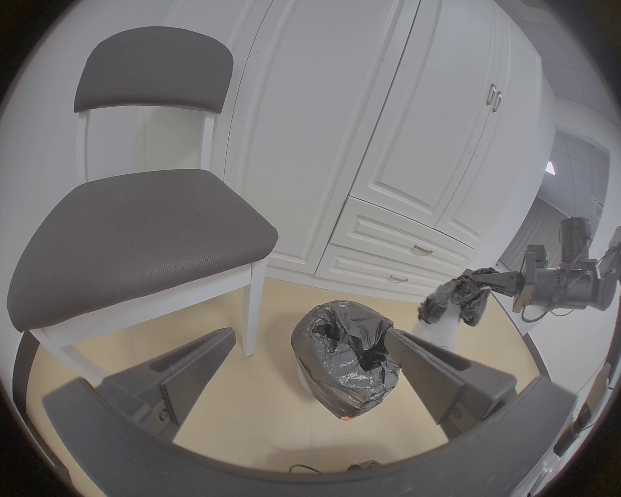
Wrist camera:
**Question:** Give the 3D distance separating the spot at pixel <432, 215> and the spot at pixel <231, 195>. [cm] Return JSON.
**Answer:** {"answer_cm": 67.5}

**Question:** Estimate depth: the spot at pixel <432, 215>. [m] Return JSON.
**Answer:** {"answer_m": 0.553}

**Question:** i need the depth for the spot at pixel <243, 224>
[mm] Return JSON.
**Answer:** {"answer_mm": 217}

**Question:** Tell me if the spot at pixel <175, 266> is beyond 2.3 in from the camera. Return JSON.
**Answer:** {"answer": true}

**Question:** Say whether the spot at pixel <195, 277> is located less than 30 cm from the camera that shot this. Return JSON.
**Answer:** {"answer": true}

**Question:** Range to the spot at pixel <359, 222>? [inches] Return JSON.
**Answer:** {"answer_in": 22.1}

